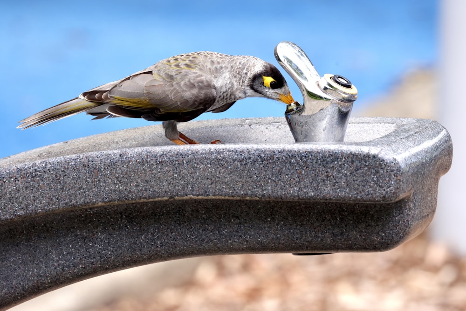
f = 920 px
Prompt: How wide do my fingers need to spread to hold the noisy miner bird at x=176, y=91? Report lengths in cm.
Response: Around 7.8 cm across.

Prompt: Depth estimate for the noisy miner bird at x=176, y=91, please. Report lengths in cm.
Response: About 82.1 cm.

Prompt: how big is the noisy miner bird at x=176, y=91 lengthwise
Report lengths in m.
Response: 0.239 m end to end.

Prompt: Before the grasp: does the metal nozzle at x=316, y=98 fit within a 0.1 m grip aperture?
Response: Yes

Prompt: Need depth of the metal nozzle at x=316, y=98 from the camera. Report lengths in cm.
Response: About 78.6 cm from the camera.

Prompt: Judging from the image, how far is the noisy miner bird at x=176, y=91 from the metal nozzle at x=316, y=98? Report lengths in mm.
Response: approx 126 mm

